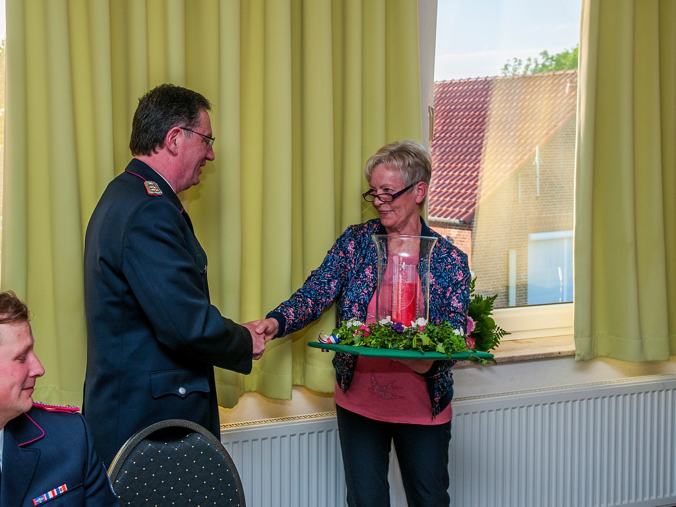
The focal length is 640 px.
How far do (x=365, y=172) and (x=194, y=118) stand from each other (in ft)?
2.11

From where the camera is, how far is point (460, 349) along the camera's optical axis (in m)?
1.76

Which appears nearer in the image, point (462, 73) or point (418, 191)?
point (418, 191)

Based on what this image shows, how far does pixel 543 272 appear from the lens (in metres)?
3.07

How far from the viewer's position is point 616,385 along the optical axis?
9.25ft

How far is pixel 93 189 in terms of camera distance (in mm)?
2043

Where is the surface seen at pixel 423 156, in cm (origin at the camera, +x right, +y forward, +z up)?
(28, 212, 32)

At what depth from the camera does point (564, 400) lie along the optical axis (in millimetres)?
2742

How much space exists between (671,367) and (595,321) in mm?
536

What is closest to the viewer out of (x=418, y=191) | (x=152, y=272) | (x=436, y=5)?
(x=152, y=272)

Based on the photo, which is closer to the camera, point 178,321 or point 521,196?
point 178,321

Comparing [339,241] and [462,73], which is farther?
[462,73]

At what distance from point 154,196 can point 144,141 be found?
208 mm

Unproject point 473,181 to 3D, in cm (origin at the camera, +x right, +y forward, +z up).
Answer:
(62, 295, 33)

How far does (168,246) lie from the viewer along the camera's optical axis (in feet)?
5.40

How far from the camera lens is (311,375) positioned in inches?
92.4

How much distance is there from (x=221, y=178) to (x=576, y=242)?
1.54 metres

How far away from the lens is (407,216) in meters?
2.13

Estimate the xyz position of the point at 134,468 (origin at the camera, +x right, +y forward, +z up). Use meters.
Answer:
(-0.44, 1.39, -0.47)

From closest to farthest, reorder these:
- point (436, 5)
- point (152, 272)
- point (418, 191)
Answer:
1. point (152, 272)
2. point (418, 191)
3. point (436, 5)

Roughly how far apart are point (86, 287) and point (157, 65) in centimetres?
80

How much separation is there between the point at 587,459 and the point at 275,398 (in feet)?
4.80

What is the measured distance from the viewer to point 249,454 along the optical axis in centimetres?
231
